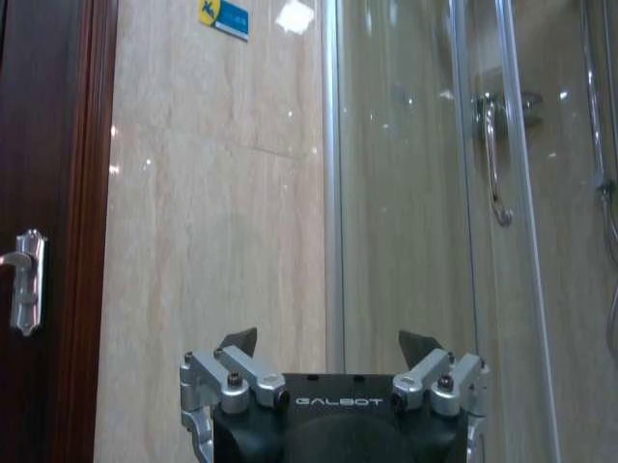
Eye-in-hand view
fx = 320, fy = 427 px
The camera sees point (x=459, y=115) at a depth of 59 centimetres.
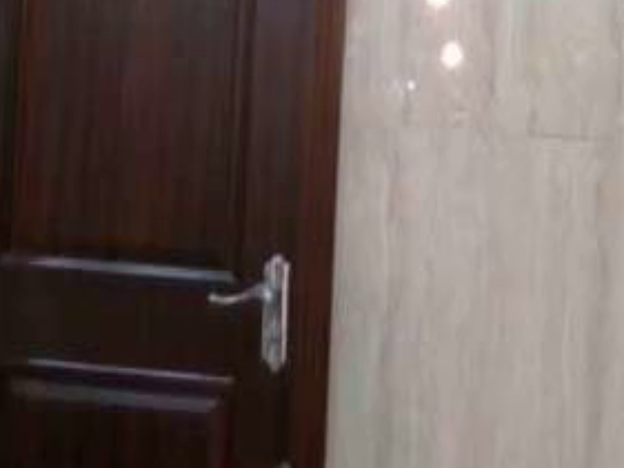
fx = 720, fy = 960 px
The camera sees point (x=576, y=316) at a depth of 112 centimetres.
